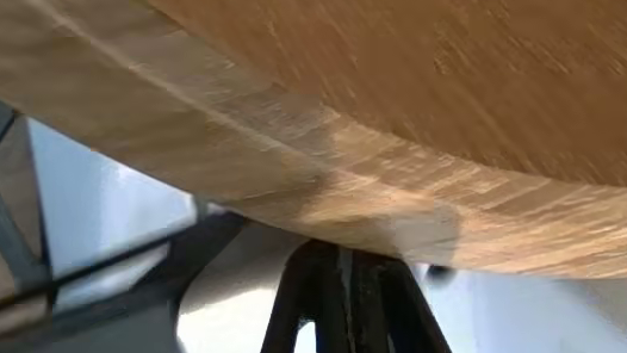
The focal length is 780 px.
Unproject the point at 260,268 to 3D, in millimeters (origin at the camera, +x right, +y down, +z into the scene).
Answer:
(-17, 29, 243)

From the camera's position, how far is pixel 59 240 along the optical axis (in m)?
0.53

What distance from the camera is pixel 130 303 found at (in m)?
0.24

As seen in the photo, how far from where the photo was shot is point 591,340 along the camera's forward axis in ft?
0.65

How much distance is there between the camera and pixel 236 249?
9.98 inches

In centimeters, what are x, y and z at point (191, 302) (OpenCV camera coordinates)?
(-3.8, 3.9, 23.9)

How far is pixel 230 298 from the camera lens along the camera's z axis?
0.783 ft

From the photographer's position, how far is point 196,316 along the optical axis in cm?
23.8

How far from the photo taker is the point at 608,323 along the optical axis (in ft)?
0.62

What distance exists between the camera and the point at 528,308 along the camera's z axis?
225mm

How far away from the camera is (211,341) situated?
0.24 meters

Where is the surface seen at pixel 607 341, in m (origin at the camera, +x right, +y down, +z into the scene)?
(0.073, 0.041, 0.193)
